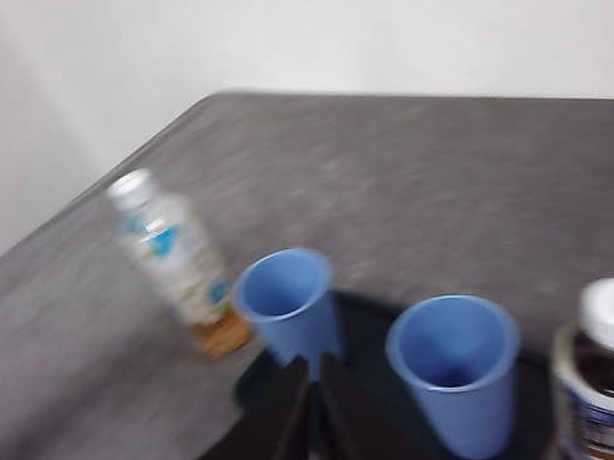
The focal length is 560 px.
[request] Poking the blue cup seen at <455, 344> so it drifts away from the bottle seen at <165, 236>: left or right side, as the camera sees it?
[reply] left
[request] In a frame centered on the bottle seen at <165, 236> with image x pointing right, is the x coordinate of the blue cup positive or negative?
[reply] positive
